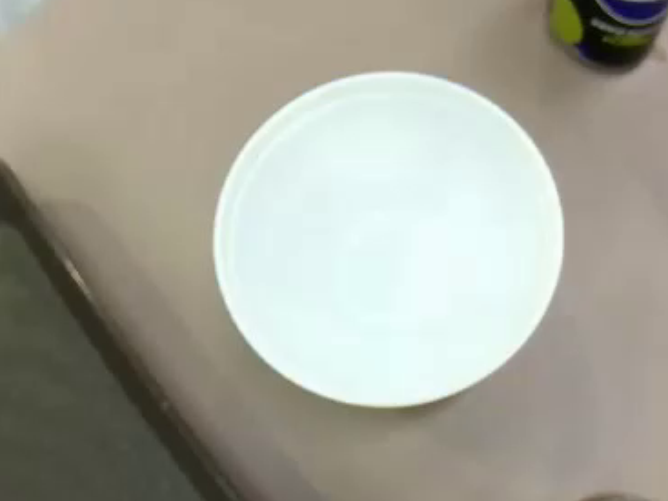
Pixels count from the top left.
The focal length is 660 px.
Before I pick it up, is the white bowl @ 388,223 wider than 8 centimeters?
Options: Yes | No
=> Yes
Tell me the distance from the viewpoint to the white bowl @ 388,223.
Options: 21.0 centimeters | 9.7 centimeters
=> 21.0 centimeters
